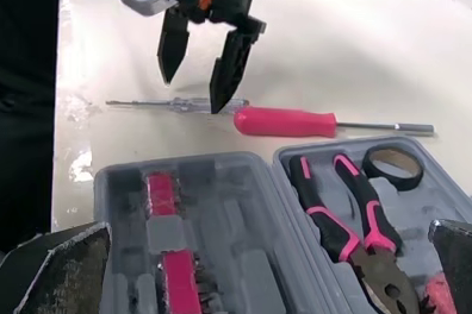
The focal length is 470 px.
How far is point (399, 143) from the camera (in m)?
0.35
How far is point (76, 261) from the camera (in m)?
0.08
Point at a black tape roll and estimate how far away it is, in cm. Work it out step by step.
Position in the image: (389, 155)
Edges: (366, 154), (421, 178)
Size in pixels = sqrt((421 - 366)**2 + (178 - 154)**2) = 60 px
Real size ~ 4.2 cm
Depth = focal length * real size / size in pixels = 470 * 4.2 / 60 = 32.9 cm
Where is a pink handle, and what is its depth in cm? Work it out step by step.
Position in the image: (267, 121)
Edges: (234, 120), (335, 124)
Size in pixels = sqrt((335 - 234)**2 + (124 - 120)**2) = 101 px
Real size ~ 8.2 cm
Depth = focal length * real size / size in pixels = 470 * 8.2 / 101 = 38.2 cm
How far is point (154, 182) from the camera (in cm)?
31.4
